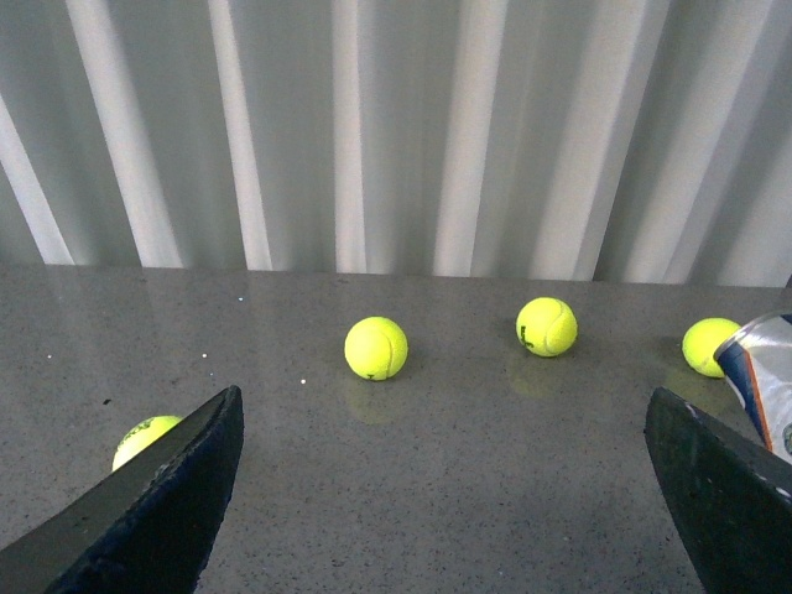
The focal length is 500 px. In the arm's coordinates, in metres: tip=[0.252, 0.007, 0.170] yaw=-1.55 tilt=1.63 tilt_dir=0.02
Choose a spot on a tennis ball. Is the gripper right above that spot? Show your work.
Tennis ball: at (375, 347)
Spot straight below the gripper: below the image
Gap right in the image: about -0.024 m
Gap up in the image: about 0.350 m
Image right, in the arm's axes = (cos(yaw), sin(yaw)) = (cos(-1.55), sin(-1.55)) = (0.021, -1.000)
Image up, in the arm's axes = (-sin(yaw), cos(yaw)) = (1.000, 0.021)
Move = gap right * image right + gap up * image up = -0.024 * (0.021, -1.000) + 0.350 * (1.000, 0.021) = (0.349, 0.031) m
Goal = tip + move = (0.252, 0.007) + (0.349, 0.031) = (0.601, 0.038) m
Length of the move = sqrt(0.349^2 + 0.031^2) = 0.350 m
Lined up (within 0.02 m)? 0.350 >= 0.02, so no
